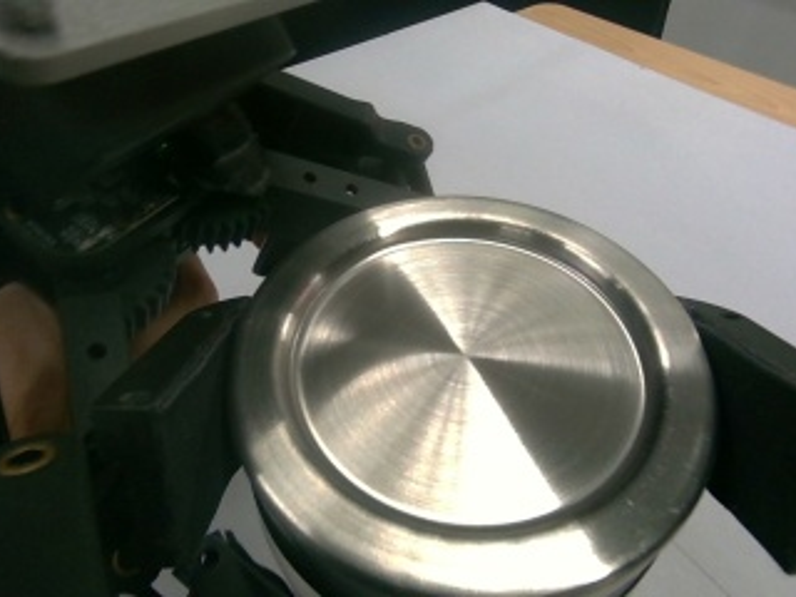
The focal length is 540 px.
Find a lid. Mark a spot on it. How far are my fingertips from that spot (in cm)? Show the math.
Where the fingertips would meet: pixel (449, 329), depth ~ 11.2 cm
Lid: pixel (471, 421), depth ~ 6.9 cm
Ahead = object depth - fingertip depth = 6.9 - 11.2 = -4.3 cm
Right of the fingertips ~ -0.1 cm
Down from the fingertips ~ 0.9 cm
Straight-line distance = sqrt(ahead**2 + right**2 + down**2) = sqrt((-4.3)**2 + (-0.1)**2 + 0.9**2) = 4.4 cm
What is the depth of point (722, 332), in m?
0.078
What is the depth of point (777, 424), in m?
0.067
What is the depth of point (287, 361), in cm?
7.3
